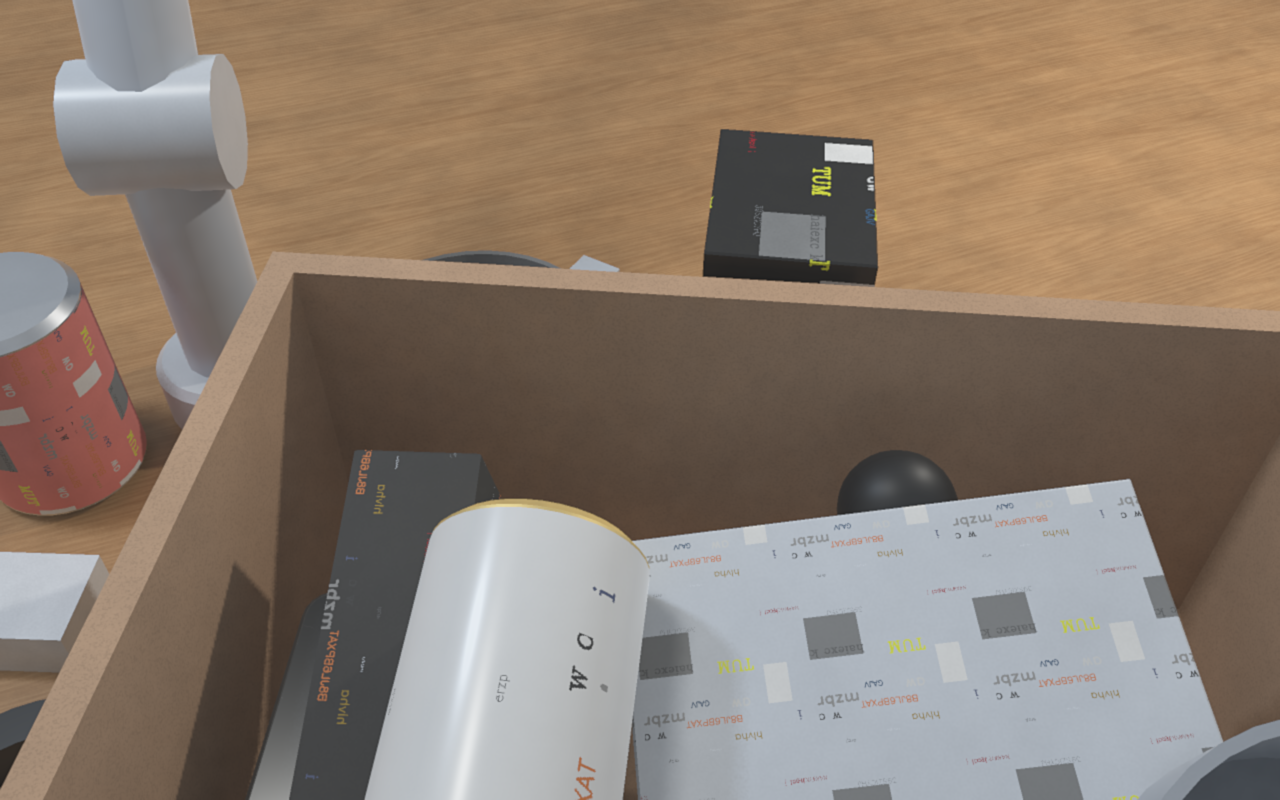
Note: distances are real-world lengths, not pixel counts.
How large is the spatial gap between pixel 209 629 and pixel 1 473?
0.232 metres

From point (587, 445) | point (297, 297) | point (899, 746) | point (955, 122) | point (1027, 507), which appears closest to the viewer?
point (899, 746)

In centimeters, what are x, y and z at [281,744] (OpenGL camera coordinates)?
(-11.1, -10.7, -35.9)

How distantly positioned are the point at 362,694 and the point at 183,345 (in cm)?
28.7

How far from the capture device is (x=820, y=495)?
493 millimetres

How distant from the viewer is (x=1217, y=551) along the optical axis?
491 millimetres

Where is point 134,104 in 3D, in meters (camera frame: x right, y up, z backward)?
(-0.209, 0.122, -0.477)

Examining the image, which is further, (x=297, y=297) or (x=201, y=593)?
(x=297, y=297)

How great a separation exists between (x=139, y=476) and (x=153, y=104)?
199 mm

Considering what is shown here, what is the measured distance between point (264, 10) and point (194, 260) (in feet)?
1.603

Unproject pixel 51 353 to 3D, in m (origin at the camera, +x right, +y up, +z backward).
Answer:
(-0.258, 0.020, -0.506)

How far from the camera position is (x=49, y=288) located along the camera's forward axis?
1.692 feet

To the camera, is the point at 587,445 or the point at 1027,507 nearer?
the point at 1027,507

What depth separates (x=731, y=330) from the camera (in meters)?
0.431

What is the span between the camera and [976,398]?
1.460ft

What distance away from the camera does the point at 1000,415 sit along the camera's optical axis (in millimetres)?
450

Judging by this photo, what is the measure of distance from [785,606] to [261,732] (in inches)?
8.21

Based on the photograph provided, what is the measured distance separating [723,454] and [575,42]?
1.732 ft

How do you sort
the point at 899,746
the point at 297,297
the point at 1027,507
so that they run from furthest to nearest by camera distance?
the point at 297,297 > the point at 1027,507 > the point at 899,746

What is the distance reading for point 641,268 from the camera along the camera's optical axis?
0.704 m

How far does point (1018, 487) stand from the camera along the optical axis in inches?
18.84

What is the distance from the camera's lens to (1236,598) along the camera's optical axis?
1.547 feet

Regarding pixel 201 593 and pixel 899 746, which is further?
pixel 201 593
